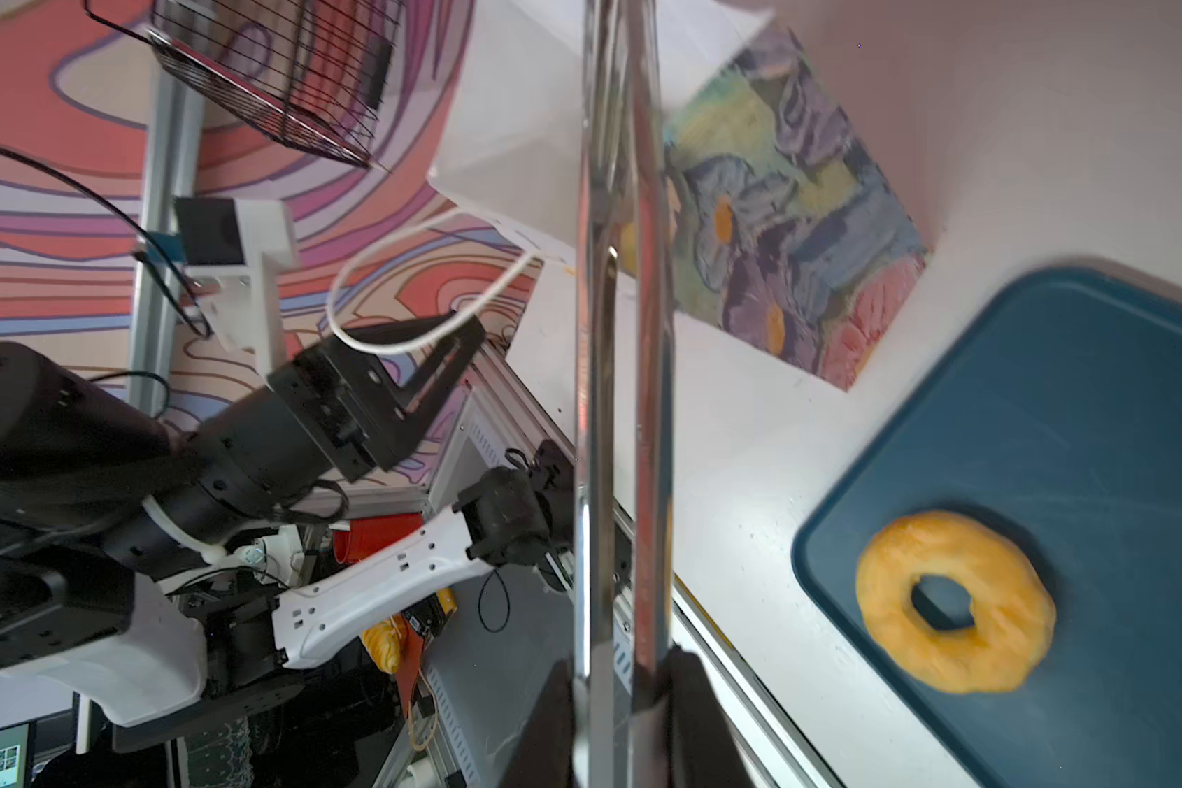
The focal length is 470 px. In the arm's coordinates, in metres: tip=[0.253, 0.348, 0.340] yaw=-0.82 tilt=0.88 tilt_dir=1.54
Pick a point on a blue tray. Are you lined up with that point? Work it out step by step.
Blue tray: pixel (1105, 424)
Where the gripper would land if it went straight down: (907, 539)
Error right in the picture ≈ 0.100 m
Error up in the picture ≈ 0.069 m
Picture right, in the arm's axes = (cos(yaw), sin(yaw)) = (cos(-0.82), sin(-0.82)) = (0.682, -0.731)
Picture up, in the arm's axes = (-sin(yaw), cos(yaw)) = (0.731, 0.682)
Move = error right × picture right + error up × picture up = 0.100 × (0.682, -0.731) + 0.069 × (0.731, 0.682) = (0.119, -0.026) m
New position = tip + move = (0.253, 0.348) + (0.119, -0.026) = (0.372, 0.322) m
Length of the move = √(0.119² + (-0.026)²) = 0.122 m
Lined up (within 0.02 m)? 0.122 ≥ 0.02, so no
